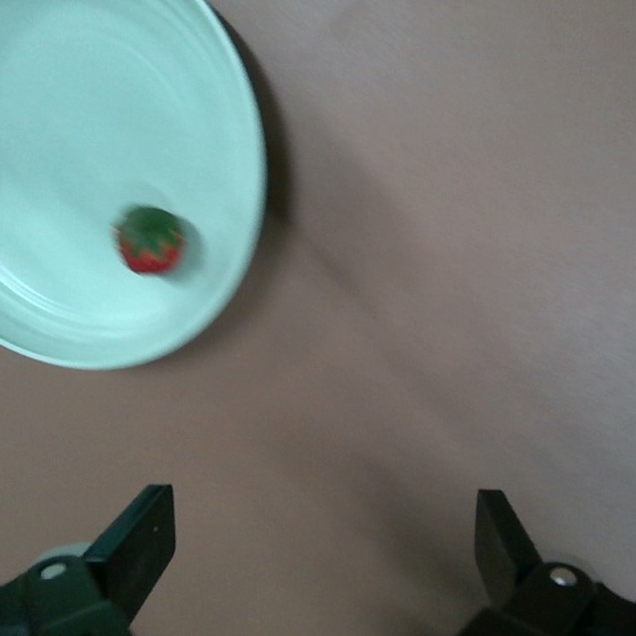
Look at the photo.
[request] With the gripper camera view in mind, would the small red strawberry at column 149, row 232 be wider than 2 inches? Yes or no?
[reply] no
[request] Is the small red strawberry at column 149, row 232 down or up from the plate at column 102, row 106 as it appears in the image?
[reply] down
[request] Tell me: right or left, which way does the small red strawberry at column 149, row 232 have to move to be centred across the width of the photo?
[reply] right
